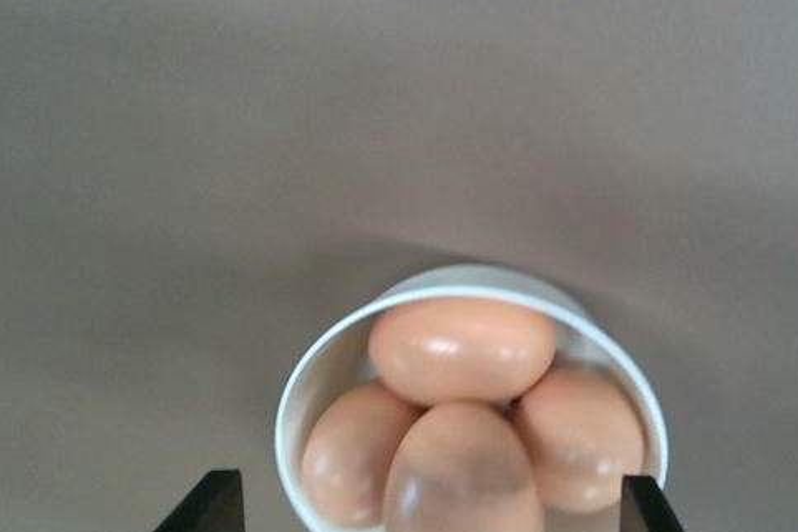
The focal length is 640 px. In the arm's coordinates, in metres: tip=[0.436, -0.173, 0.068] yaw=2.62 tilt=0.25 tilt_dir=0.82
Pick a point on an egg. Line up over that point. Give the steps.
Egg: at (463, 509)
Going straight down, the gripper lands at: (444, 443)
Gap right in the picture ~ 0.006 m
Gap up in the picture ~ -0.013 m
Picture right, in the arm's axes = (cos(yaw), sin(yaw)) = (cos(2.62), sin(2.62)) = (-0.867, 0.498)
Picture up, in the arm's axes = (-sin(yaw), cos(yaw)) = (-0.498, -0.867)
Move = gap right * picture right + gap up * picture up = 0.006 * (-0.867, 0.498) + (-0.013) * (-0.498, -0.867) = (0.001, 0.014) m
New position = tip + move = (0.436, -0.173) + (0.001, 0.014) = (0.437, -0.159) m
Length of the move = sqrt(0.001**2 + 0.014**2) = 0.014 m
Lined up before moving (within 0.02 m)? 0.014 < 0.02, so yes
